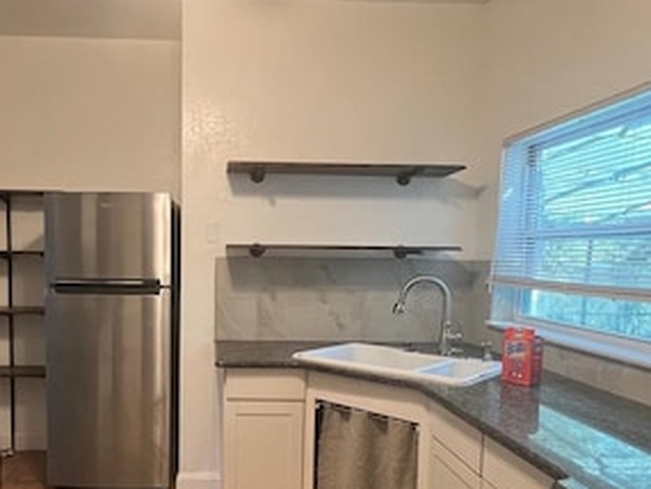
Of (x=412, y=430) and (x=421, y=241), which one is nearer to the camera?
(x=412, y=430)

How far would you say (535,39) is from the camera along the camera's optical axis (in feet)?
9.49

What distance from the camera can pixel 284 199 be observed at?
319cm

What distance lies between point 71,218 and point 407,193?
1.85m

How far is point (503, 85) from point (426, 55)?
455 millimetres

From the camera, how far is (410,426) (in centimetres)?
229

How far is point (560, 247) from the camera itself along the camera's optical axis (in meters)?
2.72

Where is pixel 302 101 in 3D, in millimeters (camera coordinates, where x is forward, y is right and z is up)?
(3214, -156, 748)

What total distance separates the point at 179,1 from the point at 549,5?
178cm

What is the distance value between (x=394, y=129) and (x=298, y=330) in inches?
47.5

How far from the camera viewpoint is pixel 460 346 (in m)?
3.19

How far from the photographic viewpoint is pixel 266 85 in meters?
3.18

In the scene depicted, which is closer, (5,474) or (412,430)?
(412,430)

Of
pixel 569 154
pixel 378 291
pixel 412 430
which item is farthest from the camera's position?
pixel 378 291

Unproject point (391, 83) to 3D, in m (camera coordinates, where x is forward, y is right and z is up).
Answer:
(3.32, 0.31, 0.84)

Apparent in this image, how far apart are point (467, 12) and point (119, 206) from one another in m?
2.12

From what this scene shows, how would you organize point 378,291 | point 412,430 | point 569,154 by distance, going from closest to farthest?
point 412,430
point 569,154
point 378,291

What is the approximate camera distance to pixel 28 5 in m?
3.09

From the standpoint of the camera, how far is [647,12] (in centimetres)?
221

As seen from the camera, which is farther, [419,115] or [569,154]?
[419,115]

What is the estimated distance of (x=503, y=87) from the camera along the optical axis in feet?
10.4

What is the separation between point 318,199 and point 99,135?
1565mm

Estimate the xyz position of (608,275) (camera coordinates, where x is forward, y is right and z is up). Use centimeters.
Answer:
(238, 103, -14)
